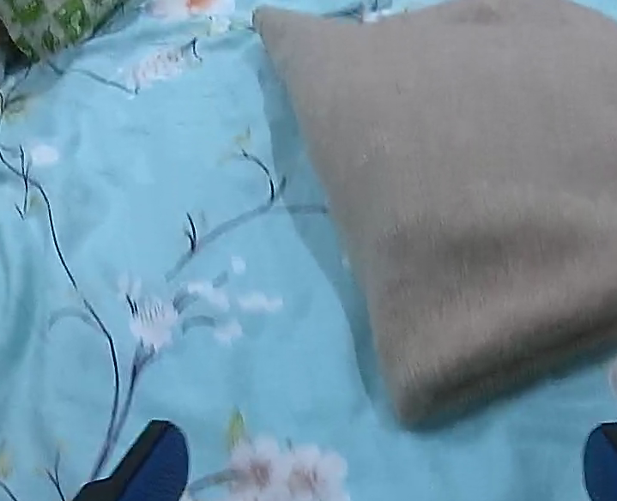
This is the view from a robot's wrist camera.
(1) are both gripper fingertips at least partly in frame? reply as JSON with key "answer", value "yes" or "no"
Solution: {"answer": "yes"}
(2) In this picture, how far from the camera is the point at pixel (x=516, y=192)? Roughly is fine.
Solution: 19cm
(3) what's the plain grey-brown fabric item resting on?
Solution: a light blue floral sheet
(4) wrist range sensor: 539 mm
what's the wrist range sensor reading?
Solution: 539 mm
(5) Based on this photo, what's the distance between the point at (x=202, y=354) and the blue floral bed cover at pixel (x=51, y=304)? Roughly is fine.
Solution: 9cm
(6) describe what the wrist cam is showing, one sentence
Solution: A plain grey-brown fabric item lies on a light blue sheet printed with flowers and branches, with a green patterned item in the top left corner and blue-and-black gripper tips at the bottom.
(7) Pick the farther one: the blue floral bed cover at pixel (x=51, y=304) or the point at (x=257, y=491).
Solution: the blue floral bed cover at pixel (x=51, y=304)
